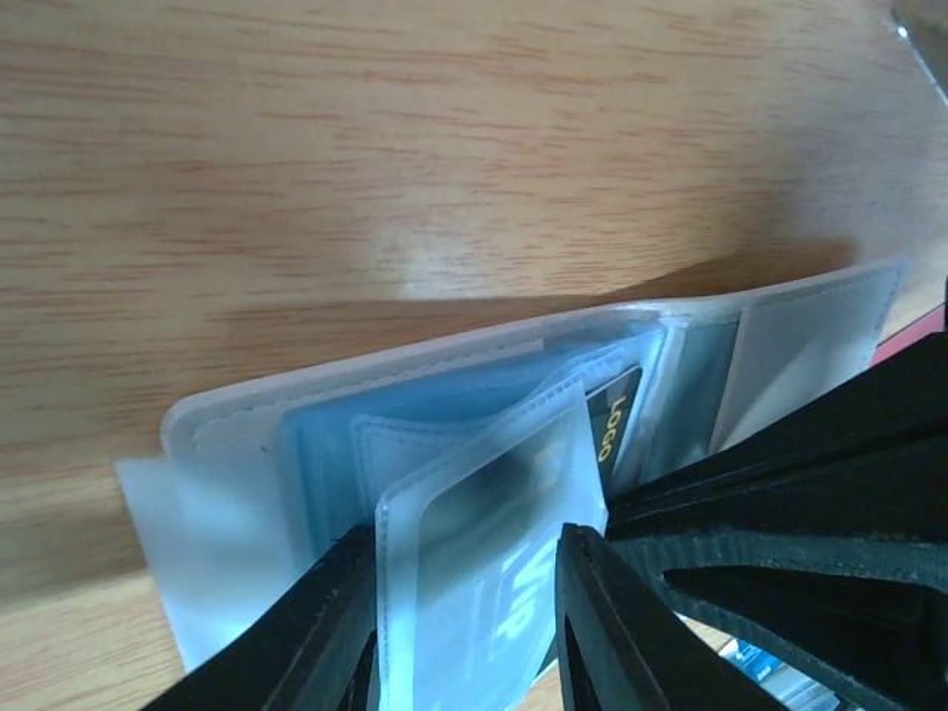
Question: What's the image-vertical offset of the dark credit card from the gripper's line in the wrist camera?
Answer: 17 mm up relative to the gripper axis.

Question: Can you see if the dark credit card is left of the fingertips? (yes/no)
Answer: no

Question: How far is the dark credit card from me, looking through this camera?
Answer: Depth: 107 mm.

